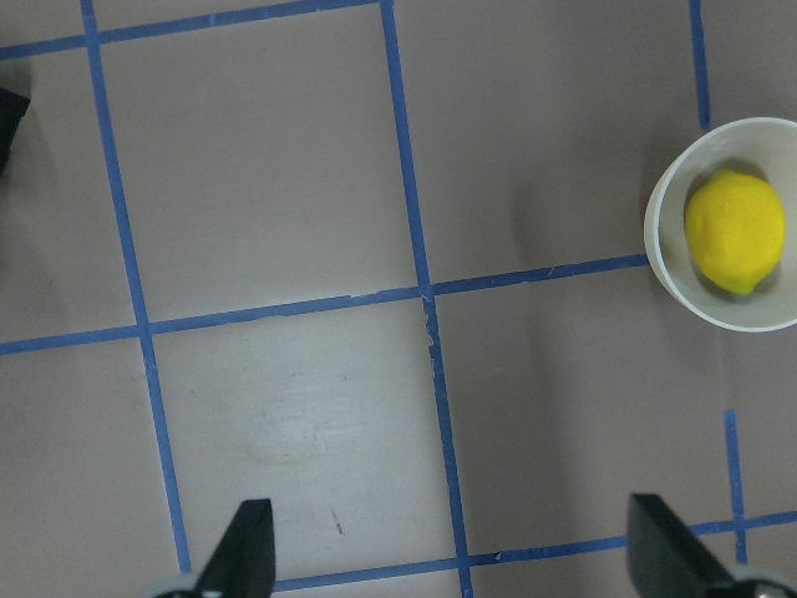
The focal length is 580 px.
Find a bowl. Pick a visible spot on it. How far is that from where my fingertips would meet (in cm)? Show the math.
Where the fingertips would meet: at (446, 508), depth ≈ 16.0 cm
Bowl: at (754, 146), depth ≈ 43.0 cm
Forward = object depth − fingertip depth = 43.0 − 16.0 = 27.0 cm
Right of the fingertips ≈ 25.1 cm
Down from the fingertips ≈ -17.3 cm
Straight-line distance = √(forward² + right² + down²) = √(27.0² + 25.1² + (-17.3)²) = 40.7 cm
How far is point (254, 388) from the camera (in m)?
0.490
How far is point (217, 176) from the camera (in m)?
0.474
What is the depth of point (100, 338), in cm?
48.7
